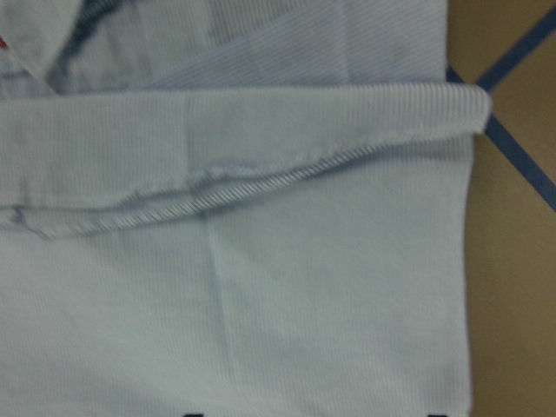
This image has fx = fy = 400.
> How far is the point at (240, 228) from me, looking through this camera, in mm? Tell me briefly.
248 mm, roughly.
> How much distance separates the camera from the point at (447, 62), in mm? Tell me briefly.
Depth: 224 mm.
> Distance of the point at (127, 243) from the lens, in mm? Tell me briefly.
The point at (127, 243) sits about 259 mm away.
